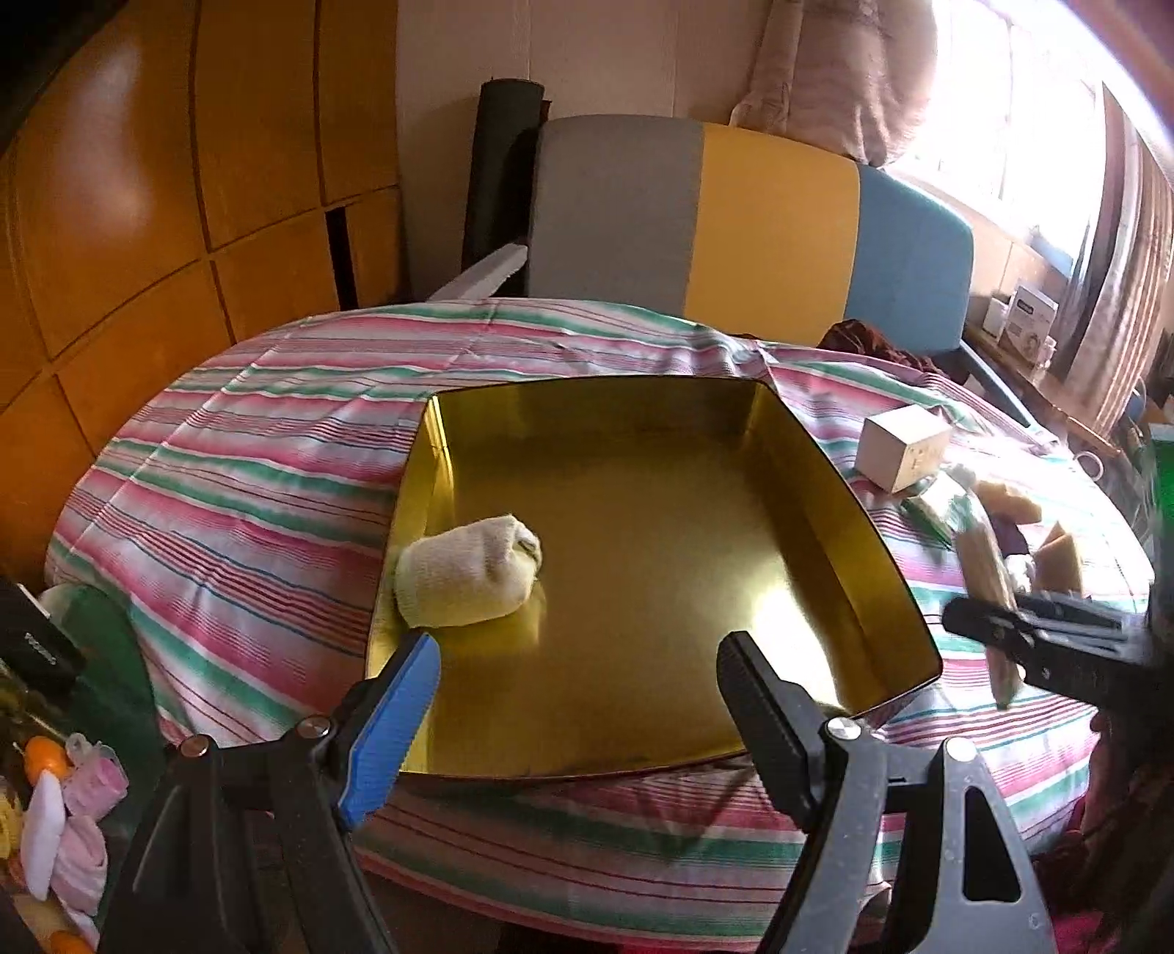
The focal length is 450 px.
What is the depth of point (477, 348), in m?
0.479
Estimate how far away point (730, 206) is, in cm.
77.3
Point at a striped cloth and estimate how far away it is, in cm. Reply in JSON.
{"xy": [234, 514], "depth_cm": 29.5}
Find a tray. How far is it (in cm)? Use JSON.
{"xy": [687, 511], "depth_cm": 30.9}
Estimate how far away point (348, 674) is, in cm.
21.5
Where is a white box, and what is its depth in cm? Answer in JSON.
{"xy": [902, 445], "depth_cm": 29.5}
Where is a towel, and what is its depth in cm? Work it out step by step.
Pixel: (467, 574)
Opposite edges: (457, 527), (479, 622)
Size in pixels = sqrt((479 - 457)**2 + (622 - 527)**2) = 98 px
True size ~ 5.0 cm
Distance from the camera = focal length * true size / size in pixels = 450 * 5.0 / 98 = 23.0 cm
